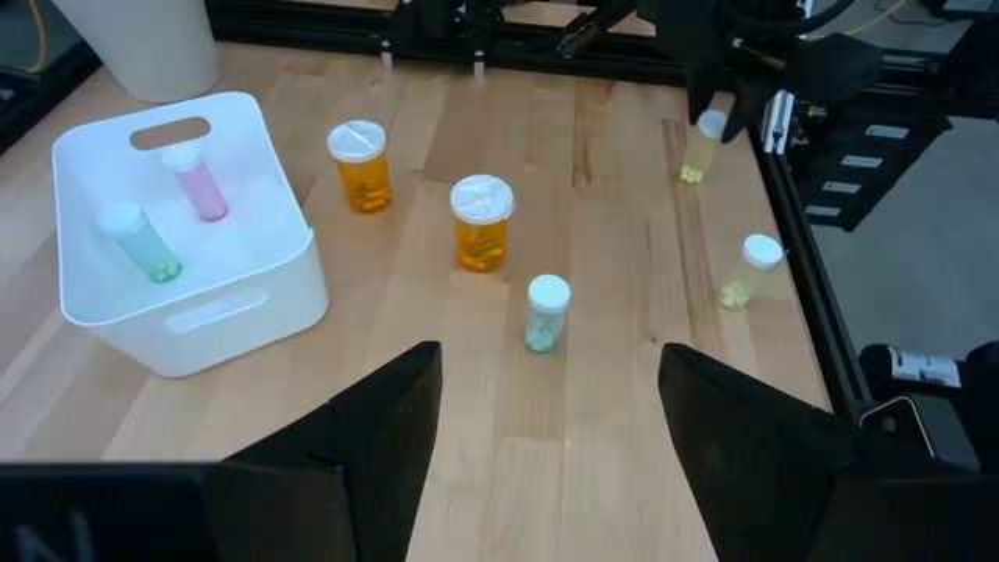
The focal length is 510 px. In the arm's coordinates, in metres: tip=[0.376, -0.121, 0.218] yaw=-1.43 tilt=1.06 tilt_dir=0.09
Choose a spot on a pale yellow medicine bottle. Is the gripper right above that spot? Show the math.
Pale yellow medicine bottle: at (698, 150)
Going straight down, the gripper lands: below the image
Error right in the image: about 0.186 m
Error up in the image: about 0.343 m
Image right, in the arm's axes = (cos(yaw), sin(yaw)) = (cos(-1.43), sin(-1.43)) = (0.140, -0.990)
Image up, in the arm's axes = (-sin(yaw), cos(yaw)) = (0.990, 0.140)
Move = error right * image right + error up * image up = 0.186 * (0.140, -0.990) + 0.343 * (0.990, 0.140) = (0.366, -0.136) m
Goal = tip + move = (0.376, -0.121) + (0.366, -0.136) = (0.742, -0.257) m
Distance to move = sqrt(0.366^2 + (-0.136)^2) = 0.390 m
Lined up (within 0.02 m)? 0.390 >= 0.02, so no
